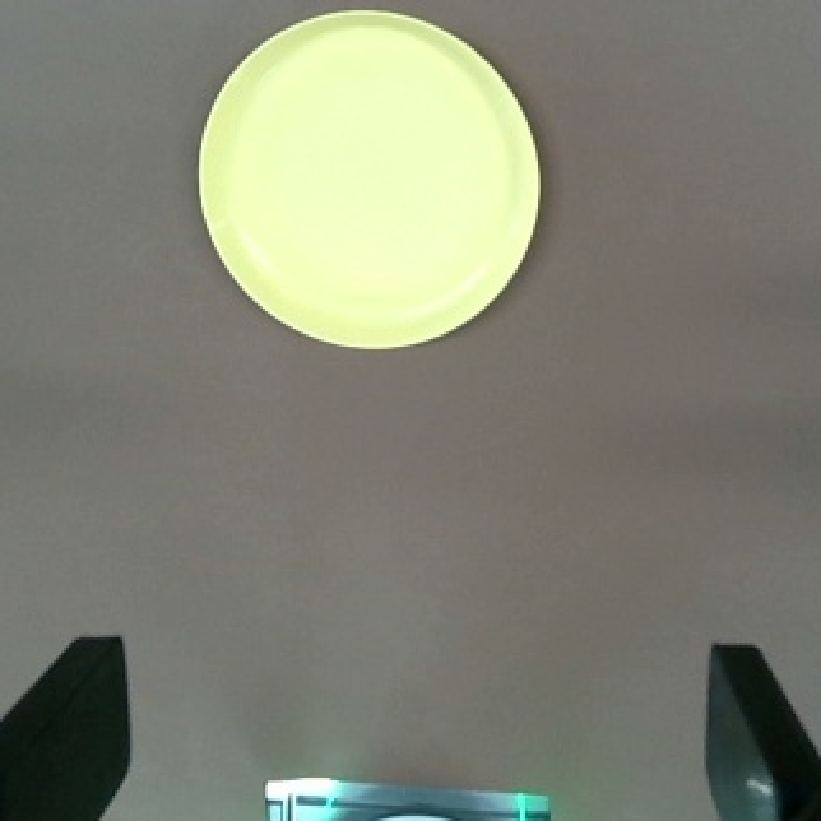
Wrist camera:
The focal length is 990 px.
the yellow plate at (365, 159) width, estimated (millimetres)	186
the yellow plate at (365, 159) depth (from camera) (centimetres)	54.7
